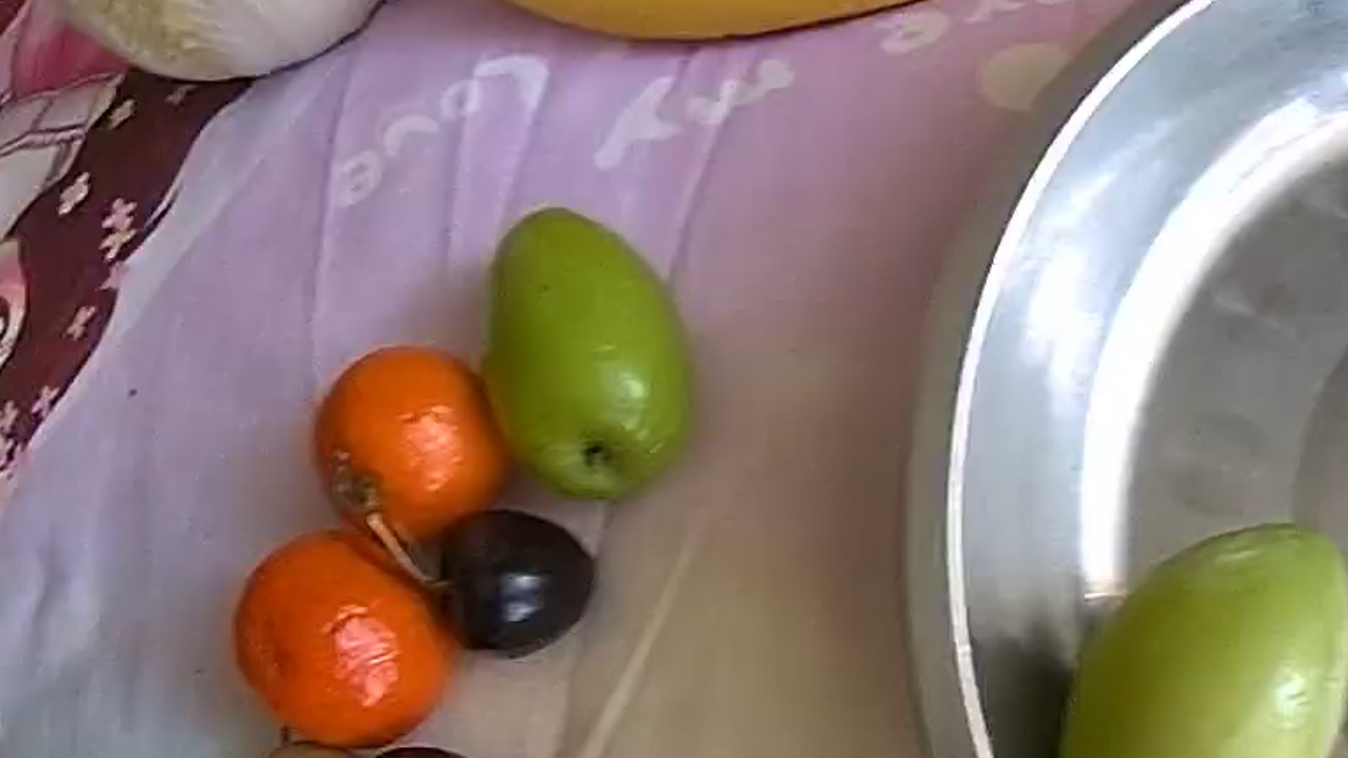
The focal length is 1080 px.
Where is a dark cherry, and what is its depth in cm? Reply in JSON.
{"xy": [513, 572], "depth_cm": 17.8}
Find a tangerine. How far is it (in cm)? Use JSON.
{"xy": [337, 636], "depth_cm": 16.9}
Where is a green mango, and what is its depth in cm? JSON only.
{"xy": [1204, 706], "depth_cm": 12.9}
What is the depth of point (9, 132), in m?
0.293
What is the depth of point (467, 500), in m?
0.188
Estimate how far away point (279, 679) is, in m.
0.168
